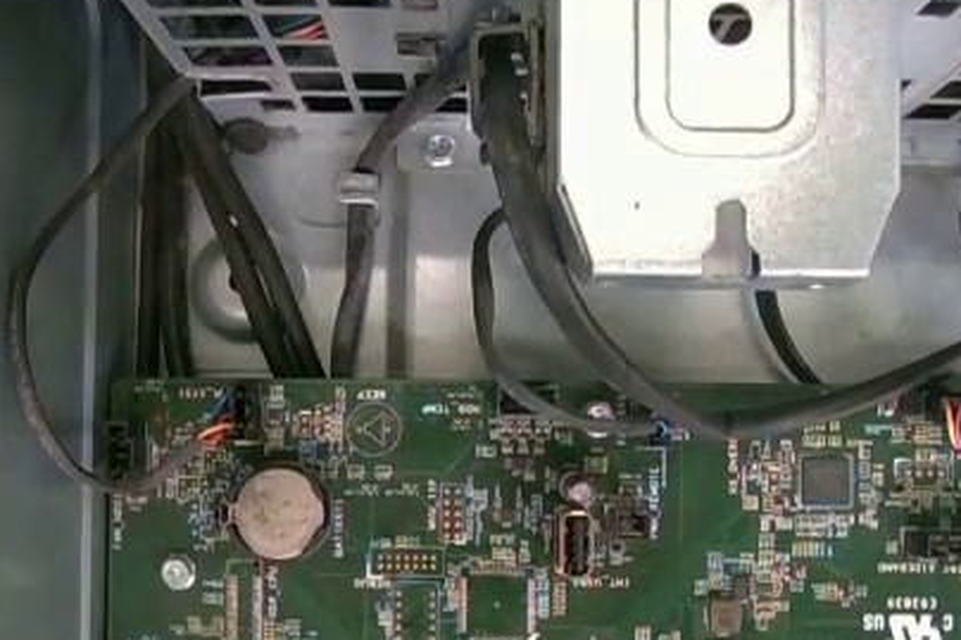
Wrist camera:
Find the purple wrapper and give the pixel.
Purple wrapper not visible

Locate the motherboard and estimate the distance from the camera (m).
(664, 612), 0.21 m

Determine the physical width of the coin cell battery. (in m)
About 0.02 m

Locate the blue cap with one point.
Not in the image

